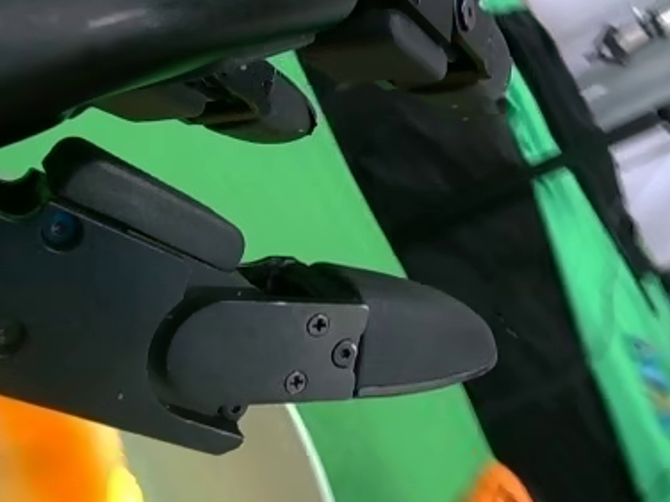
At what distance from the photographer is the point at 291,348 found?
0.342 feet

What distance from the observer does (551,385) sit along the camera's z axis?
0.838m

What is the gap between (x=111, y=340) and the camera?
0.090 metres

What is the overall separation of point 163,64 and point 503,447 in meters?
0.860

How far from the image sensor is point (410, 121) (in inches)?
34.28

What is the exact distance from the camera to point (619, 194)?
3.747 ft

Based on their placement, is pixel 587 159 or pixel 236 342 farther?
pixel 587 159

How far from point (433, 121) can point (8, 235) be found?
2.657 feet

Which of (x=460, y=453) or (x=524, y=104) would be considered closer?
(x=460, y=453)

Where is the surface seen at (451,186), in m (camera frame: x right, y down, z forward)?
(0.148, -0.082, 0.873)

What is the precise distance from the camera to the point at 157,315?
0.093 m

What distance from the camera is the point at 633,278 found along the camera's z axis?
1.129m

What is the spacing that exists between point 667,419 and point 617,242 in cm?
29.7

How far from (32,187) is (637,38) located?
4.405 feet

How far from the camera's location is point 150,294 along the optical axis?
0.092m

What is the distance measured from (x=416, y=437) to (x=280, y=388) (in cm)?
41.3

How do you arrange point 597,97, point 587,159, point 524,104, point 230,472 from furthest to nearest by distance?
point 597,97, point 524,104, point 587,159, point 230,472

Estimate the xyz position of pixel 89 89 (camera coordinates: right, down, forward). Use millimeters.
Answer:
(-22, -15, 64)

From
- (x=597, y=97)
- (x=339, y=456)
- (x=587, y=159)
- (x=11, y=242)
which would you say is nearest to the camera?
(x=11, y=242)

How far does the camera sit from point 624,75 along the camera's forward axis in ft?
4.681

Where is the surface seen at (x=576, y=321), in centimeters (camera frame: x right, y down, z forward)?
(28.7, 8.3, 82.2)

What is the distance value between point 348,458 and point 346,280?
1.087ft

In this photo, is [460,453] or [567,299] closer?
[460,453]
